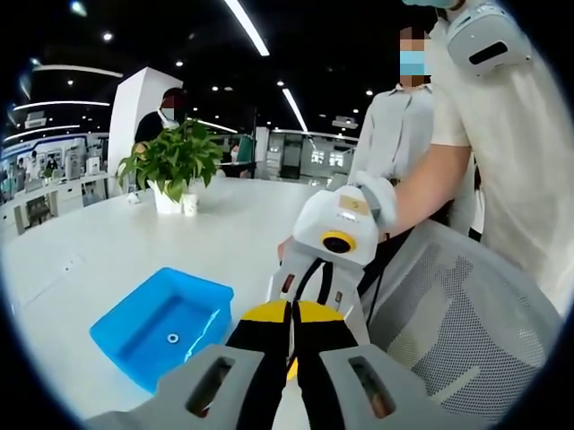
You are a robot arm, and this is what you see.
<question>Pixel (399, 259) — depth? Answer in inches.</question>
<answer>12.3 inches</answer>
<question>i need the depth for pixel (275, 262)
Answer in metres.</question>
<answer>0.386 metres</answer>
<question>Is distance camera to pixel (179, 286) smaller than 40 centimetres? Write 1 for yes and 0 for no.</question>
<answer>1</answer>
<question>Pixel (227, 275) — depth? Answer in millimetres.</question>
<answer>319 millimetres</answer>
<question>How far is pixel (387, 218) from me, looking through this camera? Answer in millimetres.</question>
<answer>156 millimetres</answer>
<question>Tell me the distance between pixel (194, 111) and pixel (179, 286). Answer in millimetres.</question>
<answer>5132 millimetres</answer>
